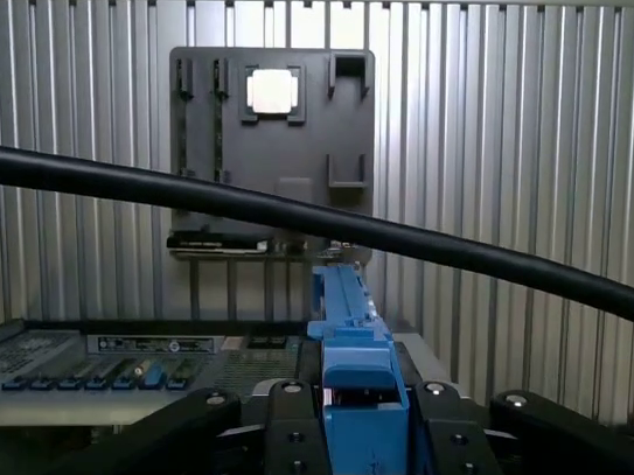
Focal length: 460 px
Along the optical axis, the spot at pixel (381, 146) lies beyond the spot at pixel (18, 418) by 157 millimeters.
The 3D distance between the spot at pixel (18, 418) and the spot at pixel (381, 146) comes to 387 millimeters.
Comparing the spot at pixel (315, 8) with the spot at pixel (173, 434), the object at greater depth is the spot at pixel (315, 8).
Measured point to point, the spot at pixel (154, 57) and the spot at pixel (173, 434) are 453 millimeters apart.
The distance between the lens and the spot at pixel (483, 233) is 484 millimeters.
